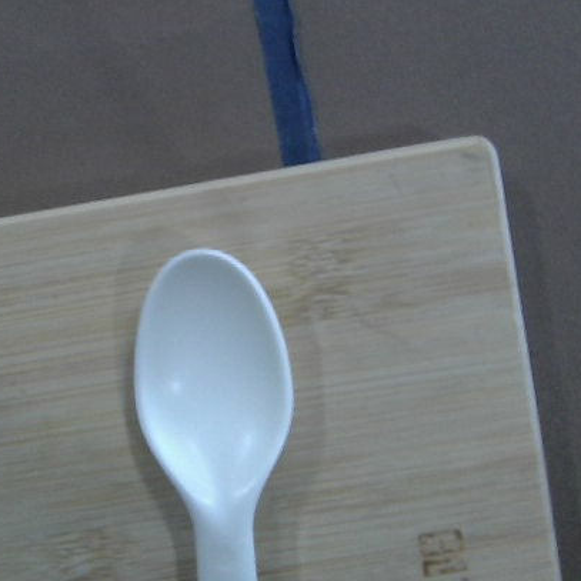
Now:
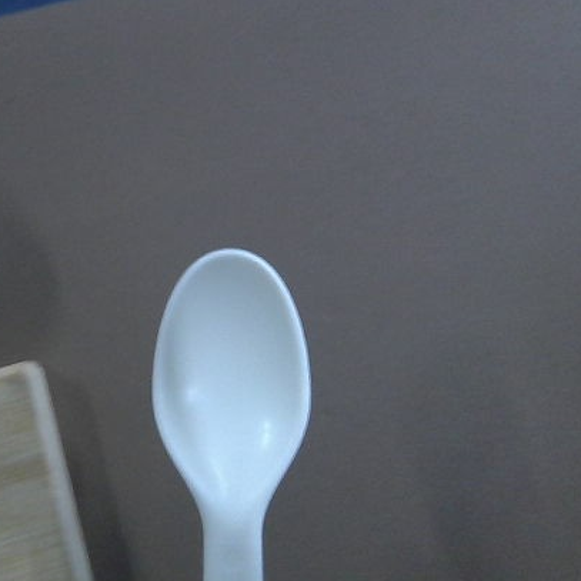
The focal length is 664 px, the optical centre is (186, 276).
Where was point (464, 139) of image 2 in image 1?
out of view
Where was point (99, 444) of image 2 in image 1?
[545, 265]
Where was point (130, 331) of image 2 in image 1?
out of view
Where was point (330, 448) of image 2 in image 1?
out of view
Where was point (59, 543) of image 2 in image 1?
[519, 383]
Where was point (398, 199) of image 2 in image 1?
out of view
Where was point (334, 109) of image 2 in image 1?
out of view
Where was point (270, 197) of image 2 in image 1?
out of view
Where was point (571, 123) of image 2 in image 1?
out of view
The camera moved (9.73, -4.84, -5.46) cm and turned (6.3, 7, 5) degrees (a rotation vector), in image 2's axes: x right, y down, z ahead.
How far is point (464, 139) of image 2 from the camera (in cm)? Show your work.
In image 1: out of view, so can't triangulate
Depth by eye ≈ 24.9 cm
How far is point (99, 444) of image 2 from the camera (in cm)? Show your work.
In image 1: (545, 265)
Lens distortion: small
With the camera's turn undone = (545, 265) rotated by (-6.3, -7, -5) degrees = (448, 311)
Disparity in x = 448 - 99 = 349 px
Pixels from centre = 448 - 186 = 262 px
Depth = (focal length × move right - pixels from centre × move ahead) / disparity = (664 × 9.73 - 262 × (-5.46)) / 349 = (6460.72 - (-1430.52)) / 349 = 7891.24 / 349 = 22.6 cm
